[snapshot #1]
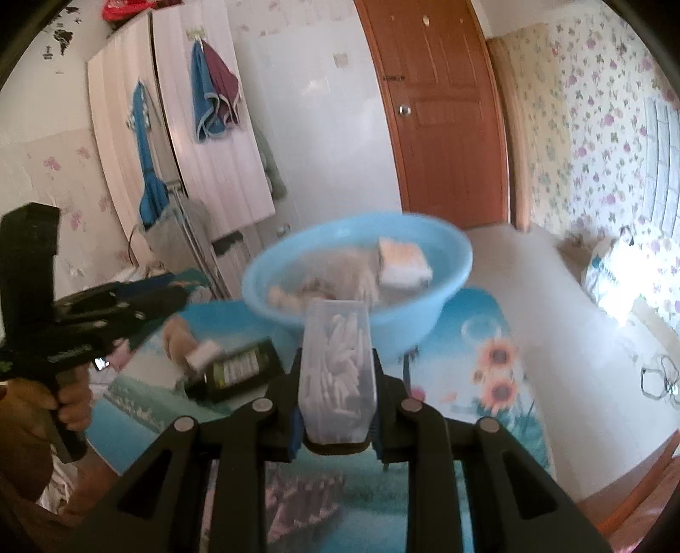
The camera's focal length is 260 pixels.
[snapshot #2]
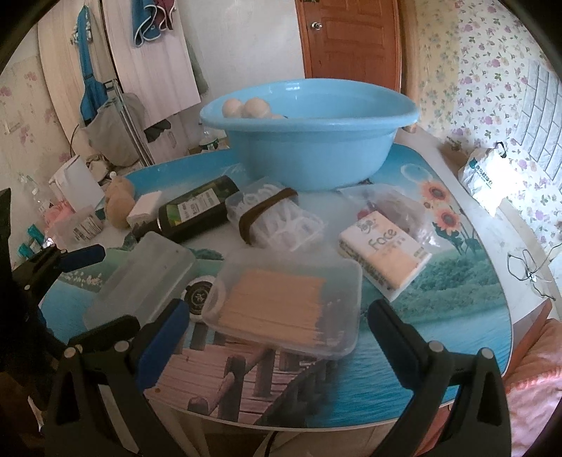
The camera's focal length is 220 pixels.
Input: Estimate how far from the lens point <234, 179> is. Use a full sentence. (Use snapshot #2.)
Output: The distance from the camera to point <234, 179> is 26.9 cm.
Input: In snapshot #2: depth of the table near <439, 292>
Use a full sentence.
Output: The distance between the camera and the table near <439, 292> comes out to 13.2 cm.
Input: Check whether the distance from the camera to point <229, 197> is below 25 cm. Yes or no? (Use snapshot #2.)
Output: Yes.
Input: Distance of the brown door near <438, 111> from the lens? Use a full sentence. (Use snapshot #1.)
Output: The distance between the camera and the brown door near <438, 111> comes out to 128.1 cm.
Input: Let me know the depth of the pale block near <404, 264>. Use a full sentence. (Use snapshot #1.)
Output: From where the picture was taken, the pale block near <404, 264> is about 22.2 cm away.
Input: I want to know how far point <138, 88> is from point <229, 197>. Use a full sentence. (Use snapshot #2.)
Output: The segment joining point <138, 88> and point <229, 197> has a length of 91.0 cm.
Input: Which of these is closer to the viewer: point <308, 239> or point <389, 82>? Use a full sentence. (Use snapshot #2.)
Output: Between point <389, 82> and point <308, 239>, the nearer to the camera turns out to be point <308, 239>.
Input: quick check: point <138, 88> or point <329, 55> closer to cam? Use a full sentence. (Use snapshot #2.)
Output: The nearer to the camera, of point <138, 88> and point <329, 55>, is point <138, 88>.
